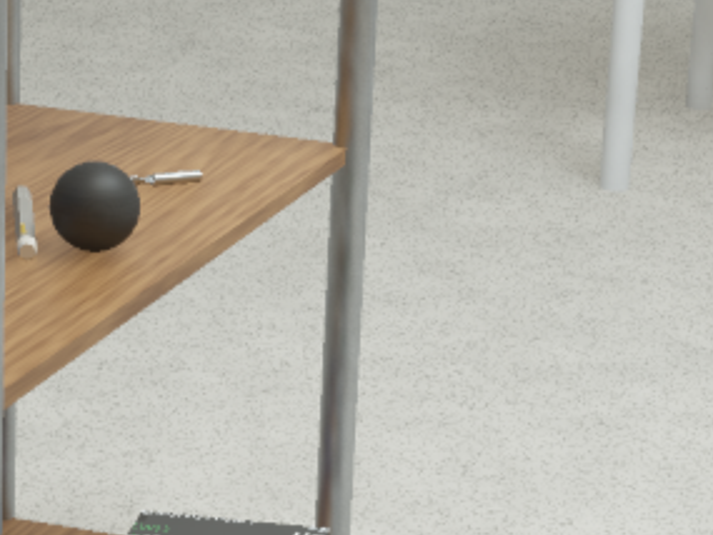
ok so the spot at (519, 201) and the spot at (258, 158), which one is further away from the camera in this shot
the spot at (519, 201)

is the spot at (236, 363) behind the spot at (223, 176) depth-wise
yes

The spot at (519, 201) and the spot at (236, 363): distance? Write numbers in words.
fifty-six centimetres

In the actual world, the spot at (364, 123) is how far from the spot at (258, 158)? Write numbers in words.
seven centimetres

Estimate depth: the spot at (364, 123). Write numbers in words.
one hundred fifty-three centimetres

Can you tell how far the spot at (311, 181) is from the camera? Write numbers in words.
one hundred forty-eight centimetres

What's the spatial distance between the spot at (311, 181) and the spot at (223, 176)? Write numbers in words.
five centimetres

